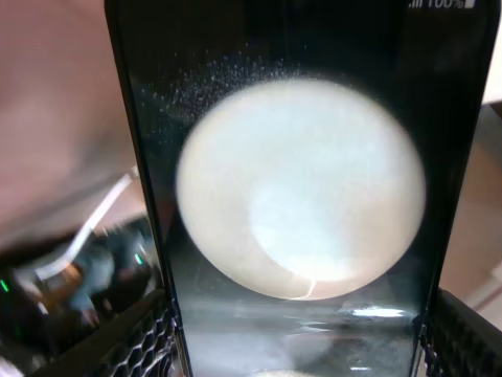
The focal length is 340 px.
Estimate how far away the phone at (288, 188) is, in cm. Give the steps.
Actual span: about 7.2 cm
Opposite edges: (144, 188), (459, 188)
Span in pixels = 459 - 144 = 315 px
Depth = focal length * actual span / span in pixels = 340 * 7.2 / 315 = 7.8 cm
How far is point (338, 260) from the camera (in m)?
0.083
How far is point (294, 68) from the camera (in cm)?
6.6
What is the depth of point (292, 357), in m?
0.100
